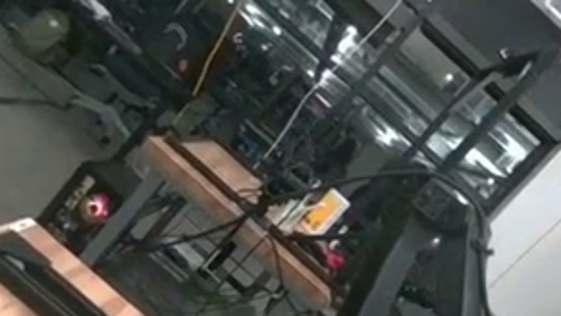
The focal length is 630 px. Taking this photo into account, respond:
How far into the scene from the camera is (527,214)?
15.763ft

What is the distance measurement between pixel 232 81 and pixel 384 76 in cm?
112.8

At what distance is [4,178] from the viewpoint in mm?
3077

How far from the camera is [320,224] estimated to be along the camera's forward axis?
8.471 ft

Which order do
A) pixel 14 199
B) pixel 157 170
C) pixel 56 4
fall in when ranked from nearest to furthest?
pixel 157 170 → pixel 14 199 → pixel 56 4

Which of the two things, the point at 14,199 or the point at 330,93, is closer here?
the point at 14,199

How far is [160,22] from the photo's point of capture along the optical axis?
4.652m

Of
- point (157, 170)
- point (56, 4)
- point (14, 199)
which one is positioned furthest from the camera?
point (56, 4)

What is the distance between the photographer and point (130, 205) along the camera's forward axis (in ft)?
6.460

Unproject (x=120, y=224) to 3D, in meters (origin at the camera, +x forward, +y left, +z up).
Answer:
(1.973, 0.510, -0.213)

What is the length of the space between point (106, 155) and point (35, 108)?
1.902 ft

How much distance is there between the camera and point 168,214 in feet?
10.366

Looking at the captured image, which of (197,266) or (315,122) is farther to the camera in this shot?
(315,122)

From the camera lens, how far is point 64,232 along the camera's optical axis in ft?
8.176

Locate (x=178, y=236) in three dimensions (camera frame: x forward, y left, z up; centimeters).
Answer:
(320.9, 53.0, -40.7)

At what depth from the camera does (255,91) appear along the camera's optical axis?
4.686m

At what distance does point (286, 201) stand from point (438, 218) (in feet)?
4.533

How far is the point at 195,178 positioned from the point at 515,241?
11.744 ft

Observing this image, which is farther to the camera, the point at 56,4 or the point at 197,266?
the point at 56,4

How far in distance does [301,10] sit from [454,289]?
4259 mm

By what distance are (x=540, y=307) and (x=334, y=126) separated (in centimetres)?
211.6

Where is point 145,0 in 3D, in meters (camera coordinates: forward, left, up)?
(4.630, 0.977, 1.124)

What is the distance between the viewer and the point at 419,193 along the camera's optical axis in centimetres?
71.1
